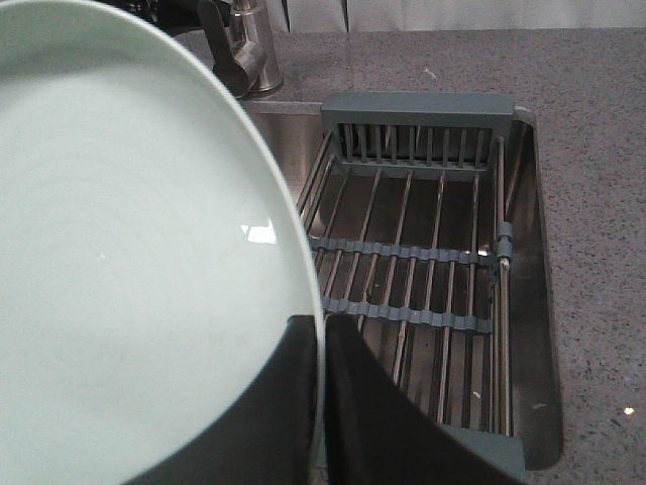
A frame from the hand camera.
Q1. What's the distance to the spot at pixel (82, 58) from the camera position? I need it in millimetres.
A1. Looks like 143 mm.

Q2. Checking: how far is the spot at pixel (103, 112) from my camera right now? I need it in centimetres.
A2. About 14.6 cm.

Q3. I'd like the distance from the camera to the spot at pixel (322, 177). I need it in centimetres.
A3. I'd say 50.0 cm.

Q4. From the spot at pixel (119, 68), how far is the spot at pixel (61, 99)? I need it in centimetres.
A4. approx 2.2 cm

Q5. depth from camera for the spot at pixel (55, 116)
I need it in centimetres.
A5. It's about 14.9 cm away.

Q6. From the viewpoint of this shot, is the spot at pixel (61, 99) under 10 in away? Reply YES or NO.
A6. YES

